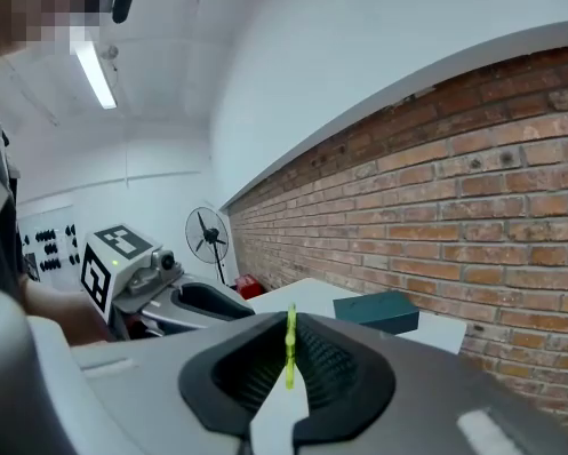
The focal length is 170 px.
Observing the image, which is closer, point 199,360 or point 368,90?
point 199,360

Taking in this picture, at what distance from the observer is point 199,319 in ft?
0.441

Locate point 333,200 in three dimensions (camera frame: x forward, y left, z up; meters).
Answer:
(0.749, -0.220, 0.122)

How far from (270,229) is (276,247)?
15.9 cm

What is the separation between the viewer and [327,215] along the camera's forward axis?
2.621ft

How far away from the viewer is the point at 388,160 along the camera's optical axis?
496mm

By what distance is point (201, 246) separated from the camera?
2.287 metres

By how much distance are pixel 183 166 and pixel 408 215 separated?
312.3 cm

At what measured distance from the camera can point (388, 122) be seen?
462mm

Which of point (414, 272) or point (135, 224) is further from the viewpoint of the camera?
point (135, 224)

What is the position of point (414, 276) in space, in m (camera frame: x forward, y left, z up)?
(0.467, -0.426, -0.159)

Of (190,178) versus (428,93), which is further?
(190,178)

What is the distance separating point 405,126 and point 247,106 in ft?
3.646

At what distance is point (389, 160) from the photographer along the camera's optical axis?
49.2 cm

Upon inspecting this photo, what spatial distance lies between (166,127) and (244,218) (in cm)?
228.3

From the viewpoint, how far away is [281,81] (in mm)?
704

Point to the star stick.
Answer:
(290,341)

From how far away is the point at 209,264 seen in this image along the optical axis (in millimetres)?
2764
